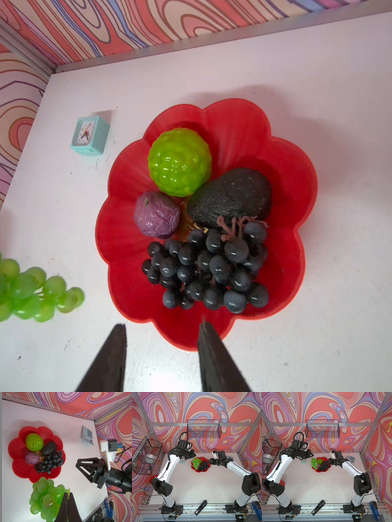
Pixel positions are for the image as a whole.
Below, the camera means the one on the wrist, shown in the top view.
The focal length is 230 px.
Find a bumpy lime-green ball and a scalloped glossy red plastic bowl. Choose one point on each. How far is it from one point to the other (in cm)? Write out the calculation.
Bumpy lime-green ball: at (179, 162), depth ~ 25.5 cm
Scalloped glossy red plastic bowl: at (291, 166), depth ~ 21.8 cm
Difference in the image plane ~ 10.4 cm
Depth difference = 25.5 - 21.8 = 3.7 cm
Total distance = sqrt(difference in the image plane**2 + depth difference**2) = sqrt(10.4**2 + 3.7**2) = 11.0 cm
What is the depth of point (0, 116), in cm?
59.8
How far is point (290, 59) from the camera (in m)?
0.294
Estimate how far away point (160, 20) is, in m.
0.395
